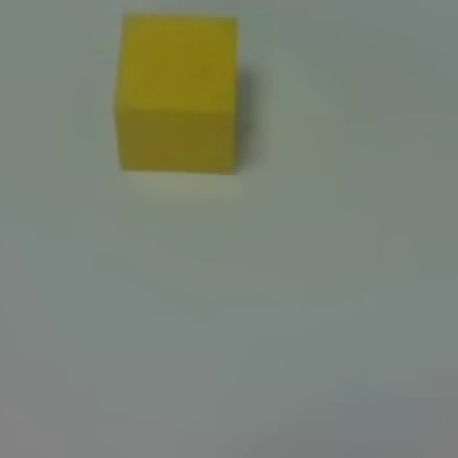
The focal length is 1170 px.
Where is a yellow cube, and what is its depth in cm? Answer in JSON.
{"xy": [176, 91], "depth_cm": 38.2}
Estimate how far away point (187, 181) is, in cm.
40.5
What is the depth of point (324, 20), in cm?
45.0
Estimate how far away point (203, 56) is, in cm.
39.1
